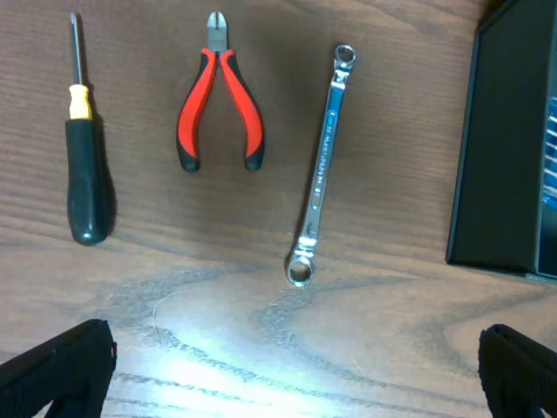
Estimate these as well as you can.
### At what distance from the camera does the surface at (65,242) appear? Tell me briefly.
241 mm.

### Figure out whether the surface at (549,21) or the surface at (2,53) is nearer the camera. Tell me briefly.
The surface at (549,21) is in front.

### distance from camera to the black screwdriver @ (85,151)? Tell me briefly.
Depth: 230 mm.

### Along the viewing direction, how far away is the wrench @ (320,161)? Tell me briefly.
About 250 mm.

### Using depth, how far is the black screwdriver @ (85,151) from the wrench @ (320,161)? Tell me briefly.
My estimate is 145 mm.

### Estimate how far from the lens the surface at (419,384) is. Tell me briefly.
Depth: 249 mm.

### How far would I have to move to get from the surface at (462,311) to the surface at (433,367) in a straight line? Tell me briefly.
I'd say 43 mm.

